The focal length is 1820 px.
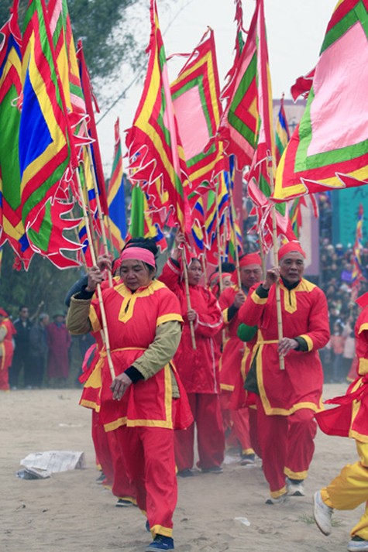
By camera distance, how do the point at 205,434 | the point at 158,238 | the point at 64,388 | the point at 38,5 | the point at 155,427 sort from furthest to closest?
the point at 64,388, the point at 158,238, the point at 205,434, the point at 38,5, the point at 155,427

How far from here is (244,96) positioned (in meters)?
16.1

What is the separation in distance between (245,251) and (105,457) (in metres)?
27.6

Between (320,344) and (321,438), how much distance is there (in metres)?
8.05

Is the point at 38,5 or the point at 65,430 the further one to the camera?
the point at 65,430

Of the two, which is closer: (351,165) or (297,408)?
(351,165)

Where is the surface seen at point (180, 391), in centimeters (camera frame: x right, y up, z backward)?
(-2, -74, -1176)

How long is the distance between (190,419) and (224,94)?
270 inches

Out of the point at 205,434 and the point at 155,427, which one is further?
the point at 205,434

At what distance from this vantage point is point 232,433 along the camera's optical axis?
19.3 metres

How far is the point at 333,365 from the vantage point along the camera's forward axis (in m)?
43.1

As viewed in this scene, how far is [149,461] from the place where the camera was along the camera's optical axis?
11.2 meters

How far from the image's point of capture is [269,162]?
1551 centimetres

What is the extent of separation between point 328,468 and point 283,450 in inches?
129

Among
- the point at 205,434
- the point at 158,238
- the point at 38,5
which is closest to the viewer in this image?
the point at 38,5

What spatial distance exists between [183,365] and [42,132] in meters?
4.28

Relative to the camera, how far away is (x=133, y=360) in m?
11.5

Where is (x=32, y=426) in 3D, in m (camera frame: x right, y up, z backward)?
(-2.02, -2.01, -24.35)

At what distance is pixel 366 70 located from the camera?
12025mm

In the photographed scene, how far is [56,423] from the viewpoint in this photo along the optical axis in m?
24.9

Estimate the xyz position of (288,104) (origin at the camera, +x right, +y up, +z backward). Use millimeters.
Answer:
(2567, 4203, -44775)

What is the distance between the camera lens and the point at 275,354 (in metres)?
14.3

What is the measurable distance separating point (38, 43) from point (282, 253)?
270 centimetres
